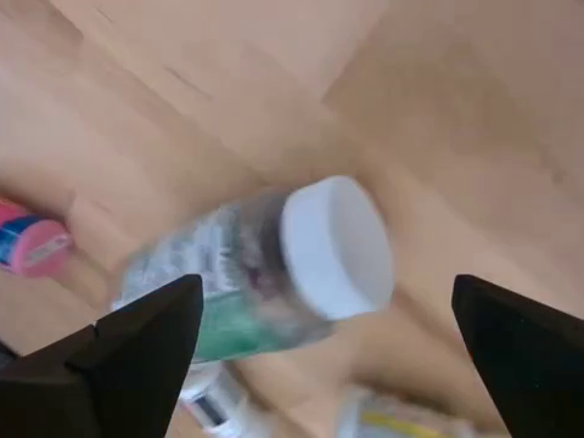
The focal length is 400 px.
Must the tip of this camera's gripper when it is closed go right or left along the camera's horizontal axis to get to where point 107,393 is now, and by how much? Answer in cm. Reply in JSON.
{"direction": "left", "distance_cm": 4.1}

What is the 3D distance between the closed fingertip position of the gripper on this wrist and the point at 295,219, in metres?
0.029

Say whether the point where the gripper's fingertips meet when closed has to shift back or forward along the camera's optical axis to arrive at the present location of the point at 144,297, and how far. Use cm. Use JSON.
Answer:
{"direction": "back", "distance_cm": 1.9}

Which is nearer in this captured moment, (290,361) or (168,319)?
(168,319)

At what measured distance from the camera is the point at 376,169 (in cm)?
16.0

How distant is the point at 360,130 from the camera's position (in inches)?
6.09

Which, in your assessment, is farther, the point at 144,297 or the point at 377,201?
the point at 377,201

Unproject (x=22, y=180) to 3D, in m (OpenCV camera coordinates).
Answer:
(-0.167, -0.024, 0.244)

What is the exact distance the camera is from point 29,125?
0.219 m

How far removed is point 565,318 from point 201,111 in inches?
6.00

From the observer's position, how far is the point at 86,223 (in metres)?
0.241

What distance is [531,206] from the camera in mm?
146

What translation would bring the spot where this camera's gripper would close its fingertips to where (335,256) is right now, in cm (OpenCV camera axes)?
(0.2, -0.8, 1.2)

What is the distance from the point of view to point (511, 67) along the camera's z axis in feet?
0.417

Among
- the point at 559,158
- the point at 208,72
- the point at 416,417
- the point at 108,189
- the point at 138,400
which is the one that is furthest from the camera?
the point at 108,189

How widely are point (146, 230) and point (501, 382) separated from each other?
0.192 m

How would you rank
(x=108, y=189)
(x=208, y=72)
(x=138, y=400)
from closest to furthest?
(x=138, y=400) < (x=208, y=72) < (x=108, y=189)

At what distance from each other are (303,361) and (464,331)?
148 mm

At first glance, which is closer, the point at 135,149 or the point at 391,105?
the point at 391,105

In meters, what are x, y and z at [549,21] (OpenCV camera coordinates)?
(0.078, -0.060, 0.118)

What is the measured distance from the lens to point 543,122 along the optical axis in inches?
5.17

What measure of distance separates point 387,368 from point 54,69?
0.752 feet

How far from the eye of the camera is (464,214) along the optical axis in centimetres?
15.6

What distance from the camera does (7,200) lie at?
0.260m

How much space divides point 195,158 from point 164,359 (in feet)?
0.404

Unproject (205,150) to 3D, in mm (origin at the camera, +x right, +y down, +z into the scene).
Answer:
(-41, -32, 185)

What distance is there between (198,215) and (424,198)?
0.369 feet
